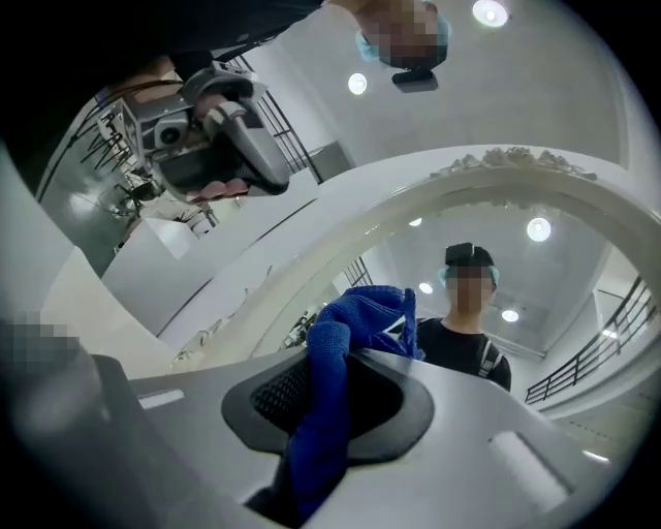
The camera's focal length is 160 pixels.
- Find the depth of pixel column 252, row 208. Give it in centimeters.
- 102.9 centimeters
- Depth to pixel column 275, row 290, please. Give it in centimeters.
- 21.9 centimeters
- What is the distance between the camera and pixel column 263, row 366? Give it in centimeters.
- 6.9 centimeters
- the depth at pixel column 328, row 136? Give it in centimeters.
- 357.1 centimeters
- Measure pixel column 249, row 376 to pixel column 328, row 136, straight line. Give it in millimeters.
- 5078 millimeters
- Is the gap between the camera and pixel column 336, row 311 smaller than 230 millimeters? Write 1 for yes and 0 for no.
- 1
